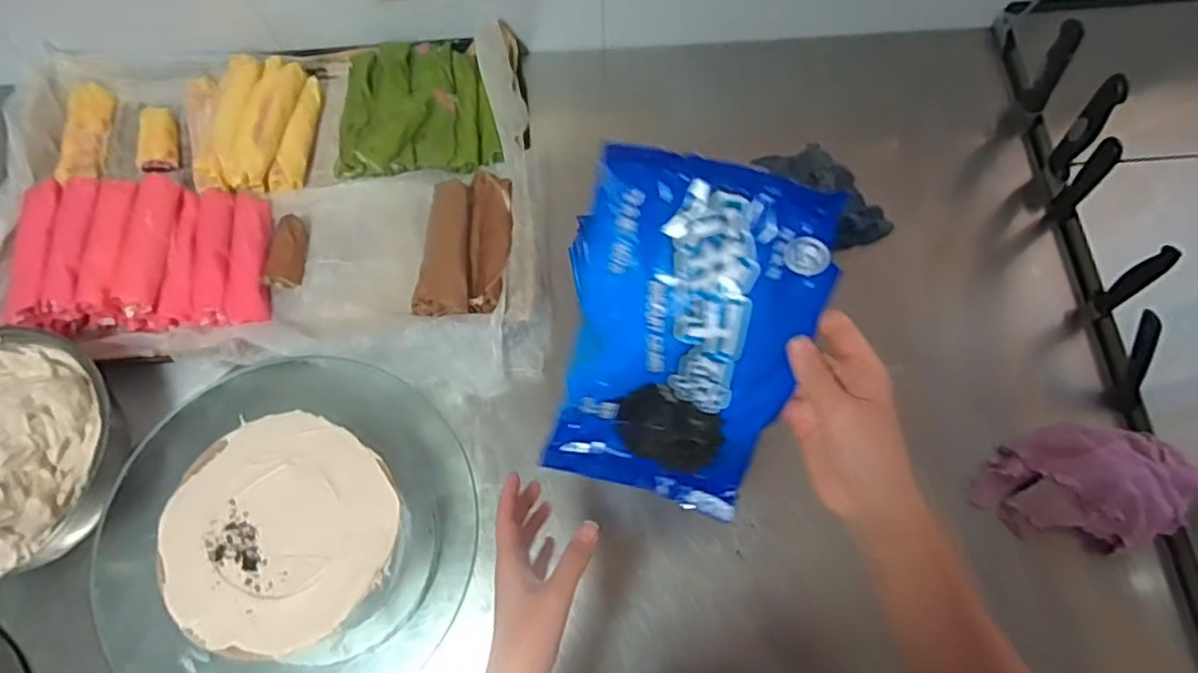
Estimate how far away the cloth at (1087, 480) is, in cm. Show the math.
Endpoints: (984, 463), (1191, 509)
Real size ≈ 20.6 cm
Size in the image = √((1191 - 984)² + (509 - 463)²) = 212 px
Focal length ≈ 670 px
Depth = focal length × real size / size in the image = 670 × 20.6 / 212 = 65.1 cm
